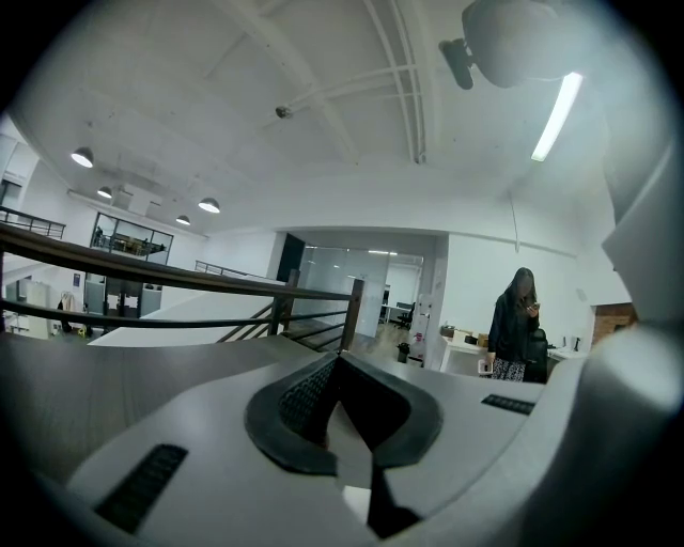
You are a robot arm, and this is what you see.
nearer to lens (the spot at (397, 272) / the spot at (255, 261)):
The spot at (255, 261).
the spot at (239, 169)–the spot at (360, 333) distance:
5.54 meters.
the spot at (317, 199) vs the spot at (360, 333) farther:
The spot at (360, 333).
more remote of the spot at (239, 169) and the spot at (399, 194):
The spot at (239, 169).
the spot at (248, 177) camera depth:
3.77 meters.
